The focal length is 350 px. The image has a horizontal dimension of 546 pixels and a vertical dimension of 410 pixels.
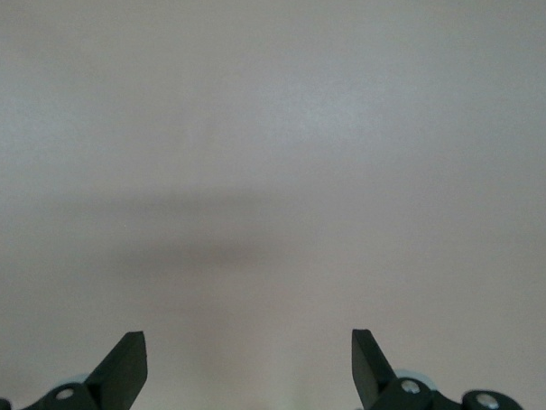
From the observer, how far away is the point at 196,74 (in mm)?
578

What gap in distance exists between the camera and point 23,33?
1.872 feet

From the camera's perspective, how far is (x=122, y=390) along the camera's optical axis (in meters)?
0.12

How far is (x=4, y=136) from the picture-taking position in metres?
0.60

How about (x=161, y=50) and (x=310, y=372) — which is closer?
(x=161, y=50)

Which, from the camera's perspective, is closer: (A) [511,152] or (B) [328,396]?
(A) [511,152]

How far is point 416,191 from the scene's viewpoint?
1.985 ft

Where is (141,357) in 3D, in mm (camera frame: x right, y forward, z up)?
(-56, 148, -65)

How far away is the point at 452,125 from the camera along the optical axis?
1.926 feet

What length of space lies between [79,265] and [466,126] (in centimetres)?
72.0

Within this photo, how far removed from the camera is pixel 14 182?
0.61 metres

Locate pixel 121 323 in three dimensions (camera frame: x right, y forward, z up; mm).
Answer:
(-284, 646, -222)

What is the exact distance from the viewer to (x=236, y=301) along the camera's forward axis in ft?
2.09

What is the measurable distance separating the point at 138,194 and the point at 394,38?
0.50m

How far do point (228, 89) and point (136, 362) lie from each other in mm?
511

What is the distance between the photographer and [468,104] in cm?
58.2

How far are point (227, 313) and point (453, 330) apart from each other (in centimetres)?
42.0

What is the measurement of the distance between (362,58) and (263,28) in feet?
0.55

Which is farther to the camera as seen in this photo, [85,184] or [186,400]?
[186,400]

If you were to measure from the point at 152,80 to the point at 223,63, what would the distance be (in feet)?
0.40

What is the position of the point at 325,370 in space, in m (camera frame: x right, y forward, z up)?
(0.099, 0.658, -0.315)
